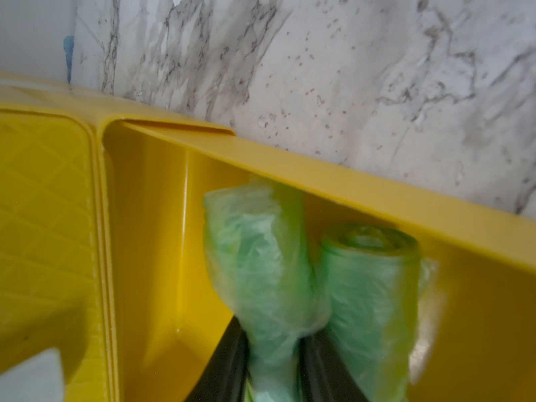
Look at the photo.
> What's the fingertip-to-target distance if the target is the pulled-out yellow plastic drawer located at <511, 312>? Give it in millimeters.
about 93 millimeters
